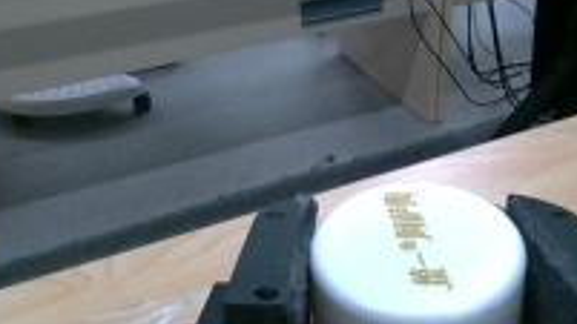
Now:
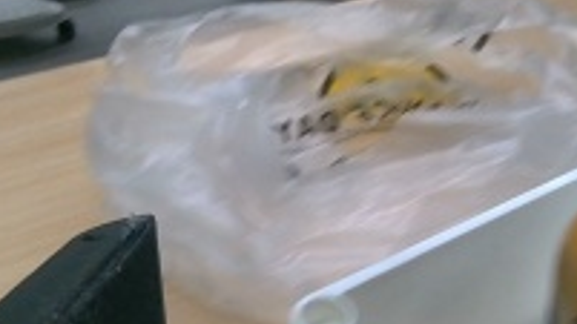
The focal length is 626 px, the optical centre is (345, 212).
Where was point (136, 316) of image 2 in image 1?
on the gripper
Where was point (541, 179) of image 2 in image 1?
out of view
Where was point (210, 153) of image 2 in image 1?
out of view
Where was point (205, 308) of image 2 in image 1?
out of view
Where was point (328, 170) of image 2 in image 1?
out of view
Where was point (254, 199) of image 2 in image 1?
out of view
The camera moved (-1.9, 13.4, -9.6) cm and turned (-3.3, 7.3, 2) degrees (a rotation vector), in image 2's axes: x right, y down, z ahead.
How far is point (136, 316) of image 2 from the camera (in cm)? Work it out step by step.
Match in image 1: it moves with the camera, so can't triangulate
Depth ≈ 8.7 cm
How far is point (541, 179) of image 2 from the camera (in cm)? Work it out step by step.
Match in image 1: out of view, so can't triangulate
Depth ≈ 24.3 cm
